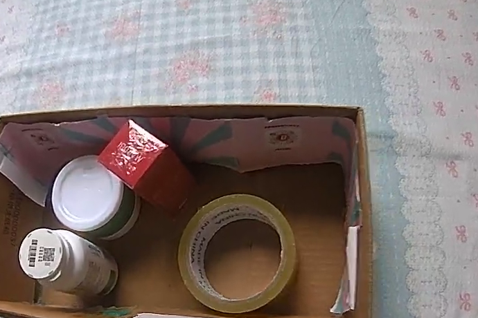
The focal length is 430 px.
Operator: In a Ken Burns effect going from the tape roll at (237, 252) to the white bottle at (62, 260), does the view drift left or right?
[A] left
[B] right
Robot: [A] left
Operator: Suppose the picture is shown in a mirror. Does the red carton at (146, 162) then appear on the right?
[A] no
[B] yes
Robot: [B] yes
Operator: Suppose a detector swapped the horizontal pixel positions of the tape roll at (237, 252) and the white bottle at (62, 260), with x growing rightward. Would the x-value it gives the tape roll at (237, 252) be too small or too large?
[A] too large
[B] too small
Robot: [B] too small
